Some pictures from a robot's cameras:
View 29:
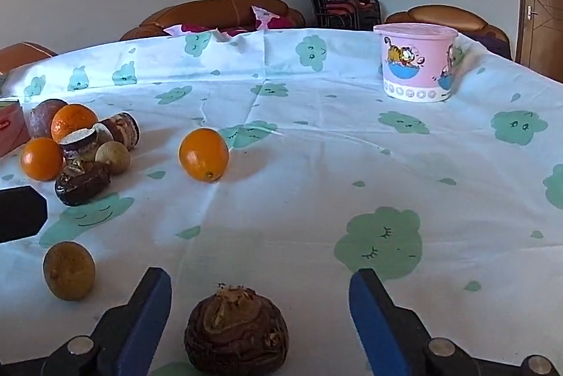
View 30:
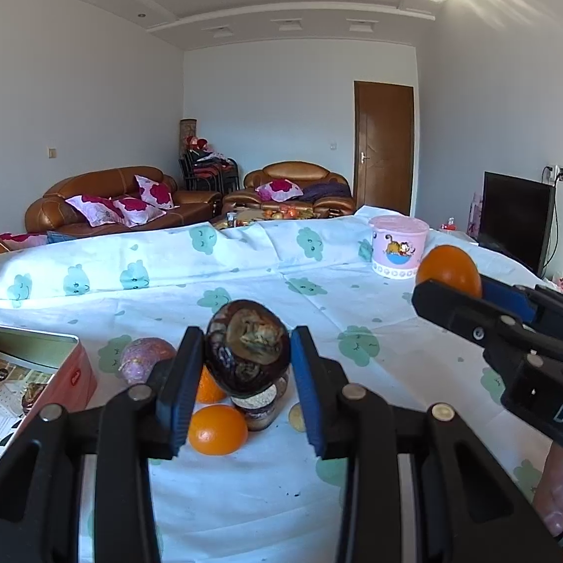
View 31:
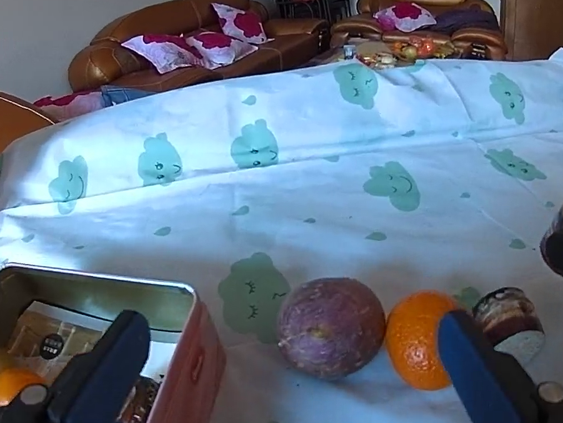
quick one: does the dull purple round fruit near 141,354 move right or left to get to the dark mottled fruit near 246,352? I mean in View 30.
Right

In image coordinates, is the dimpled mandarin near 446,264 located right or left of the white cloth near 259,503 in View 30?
Right

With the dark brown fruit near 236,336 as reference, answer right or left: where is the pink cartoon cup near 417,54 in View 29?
Right

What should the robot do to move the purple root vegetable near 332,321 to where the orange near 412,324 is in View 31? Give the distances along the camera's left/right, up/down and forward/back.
Right 34 millimetres, down 2 millimetres, back 2 millimetres

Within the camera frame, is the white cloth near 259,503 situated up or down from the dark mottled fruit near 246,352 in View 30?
Down

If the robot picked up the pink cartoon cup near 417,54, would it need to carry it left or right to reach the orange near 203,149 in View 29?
Left

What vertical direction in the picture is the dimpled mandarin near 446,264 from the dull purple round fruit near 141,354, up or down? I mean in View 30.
Up

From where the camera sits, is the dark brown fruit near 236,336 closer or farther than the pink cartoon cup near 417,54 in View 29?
Closer

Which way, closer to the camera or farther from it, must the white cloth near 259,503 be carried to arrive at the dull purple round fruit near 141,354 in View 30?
Farther

